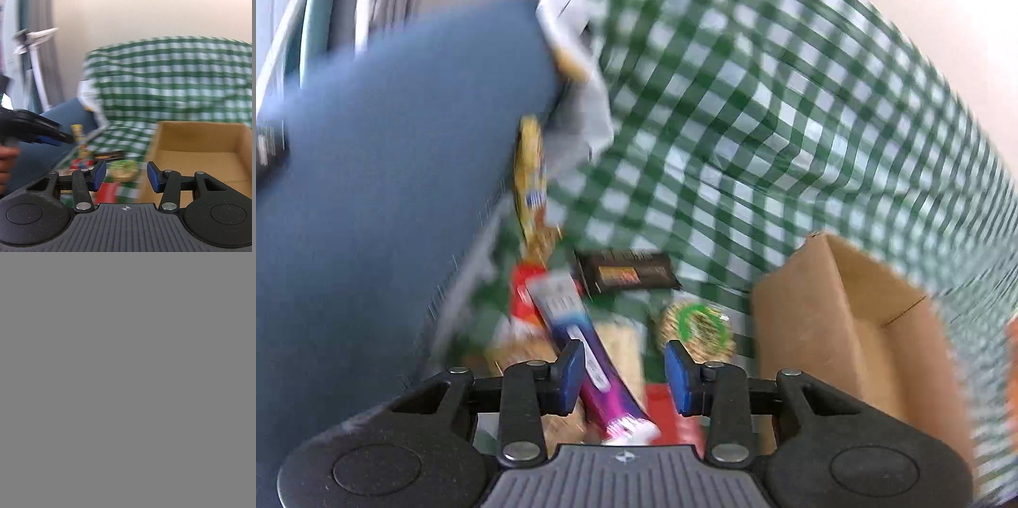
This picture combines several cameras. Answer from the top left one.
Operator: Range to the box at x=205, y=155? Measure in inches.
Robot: Approx. 15.8 in.
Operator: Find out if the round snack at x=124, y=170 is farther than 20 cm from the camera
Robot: Yes.
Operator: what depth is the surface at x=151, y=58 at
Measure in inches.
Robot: Approx. 25.1 in.
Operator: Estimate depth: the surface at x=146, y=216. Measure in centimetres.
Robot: Approx. 5.0 cm.
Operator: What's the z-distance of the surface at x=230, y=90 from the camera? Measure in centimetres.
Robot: Approx. 51.8 cm.
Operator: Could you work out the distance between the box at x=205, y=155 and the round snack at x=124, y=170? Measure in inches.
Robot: Approx. 10.2 in.
